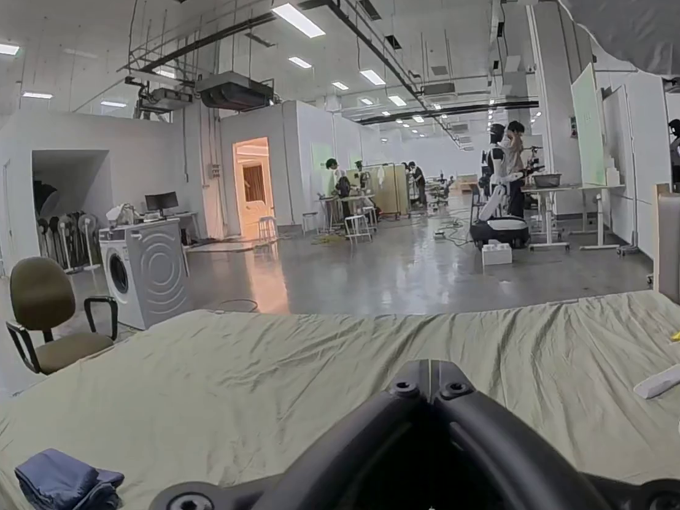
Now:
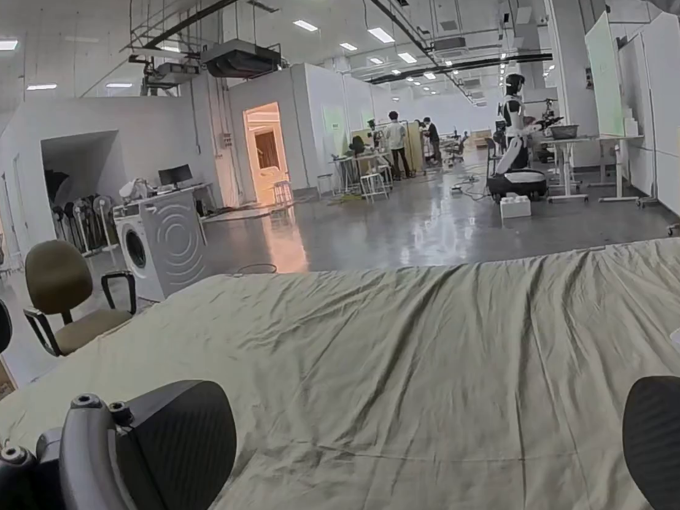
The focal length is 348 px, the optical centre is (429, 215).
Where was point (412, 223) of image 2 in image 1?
[395, 266]
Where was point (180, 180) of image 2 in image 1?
[166, 207]
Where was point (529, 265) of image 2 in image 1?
[502, 317]
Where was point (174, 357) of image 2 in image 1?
[155, 389]
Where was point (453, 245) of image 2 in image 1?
[435, 290]
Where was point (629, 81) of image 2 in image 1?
[612, 131]
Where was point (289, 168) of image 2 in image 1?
[275, 203]
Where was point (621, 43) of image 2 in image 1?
[605, 93]
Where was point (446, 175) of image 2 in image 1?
[430, 219]
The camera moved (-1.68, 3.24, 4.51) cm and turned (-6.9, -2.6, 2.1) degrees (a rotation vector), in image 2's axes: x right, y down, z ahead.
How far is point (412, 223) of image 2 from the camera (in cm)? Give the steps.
Same point in image 1: (395, 266)
Lens distortion: small
Corrected for the turn = (395, 266) rotated by (6.9, 2.6, -2.1) degrees = (412, 225)
Parallax in y = 225 - 223 = 2 px, too small to triangulate
Depth by eye ≈ 413.2 cm
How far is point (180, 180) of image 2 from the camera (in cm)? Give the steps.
Same point in image 1: (166, 207)
Lens distortion: too large to triangulate
Depth by eye ≈ 628.7 cm
